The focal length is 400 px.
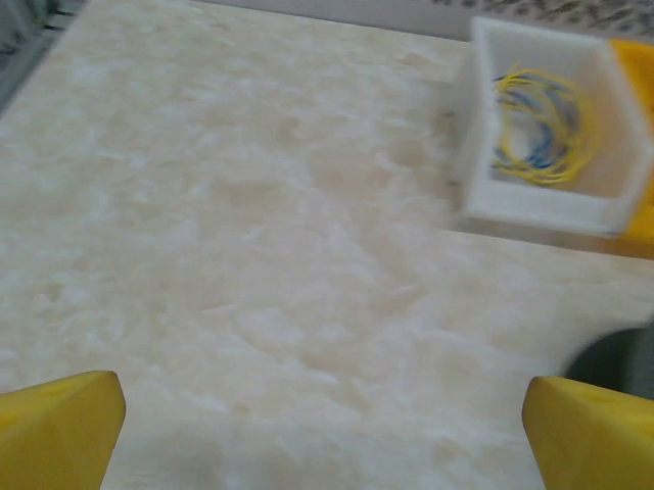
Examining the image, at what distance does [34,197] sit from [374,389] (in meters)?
0.282

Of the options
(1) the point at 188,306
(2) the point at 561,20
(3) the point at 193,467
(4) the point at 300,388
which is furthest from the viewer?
(2) the point at 561,20

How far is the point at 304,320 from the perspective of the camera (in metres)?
0.269

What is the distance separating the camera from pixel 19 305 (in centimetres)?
25.4

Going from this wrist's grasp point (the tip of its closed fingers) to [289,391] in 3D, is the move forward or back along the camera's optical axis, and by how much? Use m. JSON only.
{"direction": "forward", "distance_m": 0.150}

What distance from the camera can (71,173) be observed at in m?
0.313

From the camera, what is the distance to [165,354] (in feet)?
0.812

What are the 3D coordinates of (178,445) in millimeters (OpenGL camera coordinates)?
(-79, -110, -222)

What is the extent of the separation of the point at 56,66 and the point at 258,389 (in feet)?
1.177

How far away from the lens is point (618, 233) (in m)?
0.296

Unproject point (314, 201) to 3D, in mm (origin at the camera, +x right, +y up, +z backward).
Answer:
(-5, 37, -322)

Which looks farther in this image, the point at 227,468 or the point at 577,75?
the point at 577,75

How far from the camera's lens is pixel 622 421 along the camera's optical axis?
70 millimetres

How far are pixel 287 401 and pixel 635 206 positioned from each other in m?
0.281

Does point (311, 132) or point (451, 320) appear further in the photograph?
point (311, 132)

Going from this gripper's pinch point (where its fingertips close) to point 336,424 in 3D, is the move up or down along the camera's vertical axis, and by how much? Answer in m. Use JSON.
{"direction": "down", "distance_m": 0.069}

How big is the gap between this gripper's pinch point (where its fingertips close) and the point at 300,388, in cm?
16.0

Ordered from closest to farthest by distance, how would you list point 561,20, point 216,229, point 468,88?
point 216,229
point 468,88
point 561,20

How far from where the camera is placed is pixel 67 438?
7.7 centimetres

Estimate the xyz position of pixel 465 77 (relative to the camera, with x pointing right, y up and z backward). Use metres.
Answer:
(0.128, 0.151, -0.351)

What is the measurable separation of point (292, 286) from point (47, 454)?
0.696 ft

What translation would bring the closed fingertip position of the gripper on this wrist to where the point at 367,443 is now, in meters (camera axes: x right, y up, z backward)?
(0.027, -0.079, -0.138)

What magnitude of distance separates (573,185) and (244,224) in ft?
0.898

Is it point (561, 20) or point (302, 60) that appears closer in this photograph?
point (302, 60)

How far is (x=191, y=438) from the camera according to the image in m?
0.224

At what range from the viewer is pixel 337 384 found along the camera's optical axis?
248 mm

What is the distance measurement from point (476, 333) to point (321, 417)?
4.77 inches
